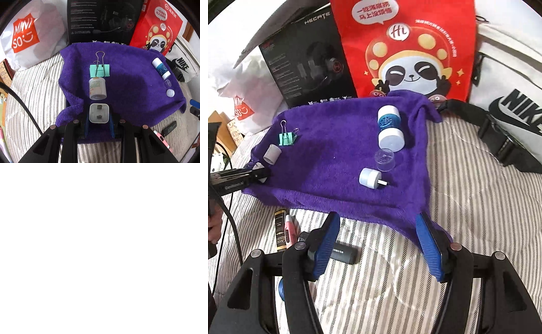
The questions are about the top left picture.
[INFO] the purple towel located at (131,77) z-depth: 172 mm
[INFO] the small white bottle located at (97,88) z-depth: 118 mm
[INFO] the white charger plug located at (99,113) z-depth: 96 mm
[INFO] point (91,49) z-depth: 177 mm
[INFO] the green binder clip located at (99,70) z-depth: 154 mm
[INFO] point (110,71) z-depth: 174 mm
